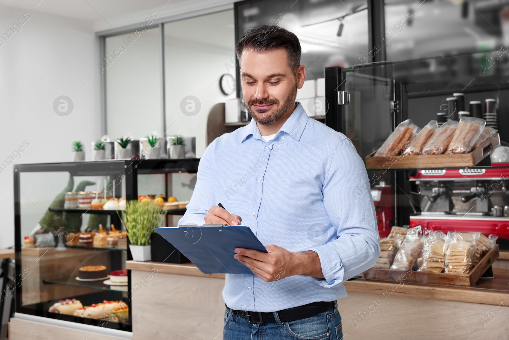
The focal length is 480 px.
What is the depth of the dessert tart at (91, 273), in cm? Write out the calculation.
Edges: (78, 273), (107, 272)
Physical span ≈ 19.0 cm
Span in the image = √((107 - 78)² + (273 - 272)²) = 29 px
Depth = focal length · physical span / span in the image = 480 · 19.0 / 29 = 314.5 cm
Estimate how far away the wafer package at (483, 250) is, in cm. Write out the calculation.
Edges: (487, 236), (476, 263)
Physical span ≈ 11.2 cm
Span in the image = √((487 - 476)² + (263 - 236)²) = 29 px
Depth = focal length · physical span / span in the image = 480 · 11.2 / 29 = 185.4 cm
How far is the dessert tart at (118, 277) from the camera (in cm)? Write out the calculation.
Edges: (109, 277), (127, 277)
Physical span ≈ 11.3 cm
Span in the image = 127 - 109 = 18 px
Depth = focal length · physical span / span in the image = 480 · 11.3 / 18 = 301.3 cm
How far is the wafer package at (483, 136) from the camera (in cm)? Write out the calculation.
Edges: (472, 149), (496, 129)
Physical span ≈ 12.1 cm
Span in the image = √((496 - 472)² + (149 - 129)²) = 31 px
Depth = focal length · physical span / span in the image = 480 · 12.1 / 31 = 187.4 cm
